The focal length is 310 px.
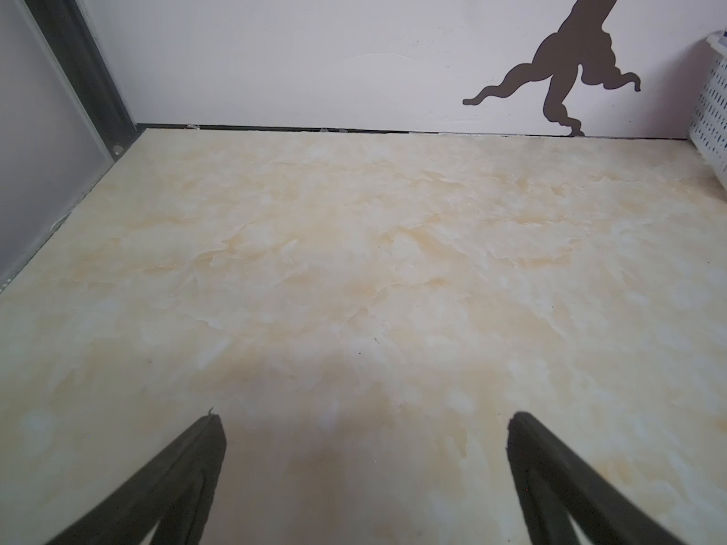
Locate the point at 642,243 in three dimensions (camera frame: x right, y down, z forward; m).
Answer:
(0.265, -0.026, 0.290)

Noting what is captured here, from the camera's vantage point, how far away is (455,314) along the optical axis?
22.5cm

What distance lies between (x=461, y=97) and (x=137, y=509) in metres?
0.480

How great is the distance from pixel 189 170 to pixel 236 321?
20.3 centimetres

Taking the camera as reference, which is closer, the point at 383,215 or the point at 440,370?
the point at 440,370

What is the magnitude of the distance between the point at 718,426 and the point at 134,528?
0.287m

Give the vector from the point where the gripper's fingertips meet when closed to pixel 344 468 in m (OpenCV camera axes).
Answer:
(-0.009, 0.046, 0.064)

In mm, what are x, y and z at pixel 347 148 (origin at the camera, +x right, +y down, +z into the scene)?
(-19, -146, 378)

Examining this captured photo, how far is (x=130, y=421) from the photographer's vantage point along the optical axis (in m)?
0.167

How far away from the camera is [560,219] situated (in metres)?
0.306

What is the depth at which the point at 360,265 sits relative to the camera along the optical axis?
0.822ft

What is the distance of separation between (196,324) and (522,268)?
255 mm

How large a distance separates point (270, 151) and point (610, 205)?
385 mm

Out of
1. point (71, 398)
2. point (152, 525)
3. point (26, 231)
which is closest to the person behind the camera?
point (152, 525)

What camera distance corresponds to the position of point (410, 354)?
0.664 ft

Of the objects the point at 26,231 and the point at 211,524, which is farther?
the point at 26,231

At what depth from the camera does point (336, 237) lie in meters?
0.269

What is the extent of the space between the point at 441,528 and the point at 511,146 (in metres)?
0.408

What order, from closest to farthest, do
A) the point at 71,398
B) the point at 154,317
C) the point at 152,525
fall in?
the point at 152,525 < the point at 71,398 < the point at 154,317

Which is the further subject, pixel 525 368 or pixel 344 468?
pixel 525 368

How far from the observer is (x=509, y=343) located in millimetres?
213

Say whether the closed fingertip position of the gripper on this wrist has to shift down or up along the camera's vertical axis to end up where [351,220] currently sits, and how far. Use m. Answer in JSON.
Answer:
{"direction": "up", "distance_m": 0.094}

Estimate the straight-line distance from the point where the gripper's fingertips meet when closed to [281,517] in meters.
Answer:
0.086

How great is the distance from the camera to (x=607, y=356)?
0.210 metres

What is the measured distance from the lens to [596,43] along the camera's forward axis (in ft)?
1.260

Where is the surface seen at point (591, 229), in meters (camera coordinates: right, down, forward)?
(0.224, -0.040, 0.299)

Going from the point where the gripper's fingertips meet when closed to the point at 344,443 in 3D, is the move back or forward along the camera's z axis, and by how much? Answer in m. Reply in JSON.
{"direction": "forward", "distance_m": 0.071}
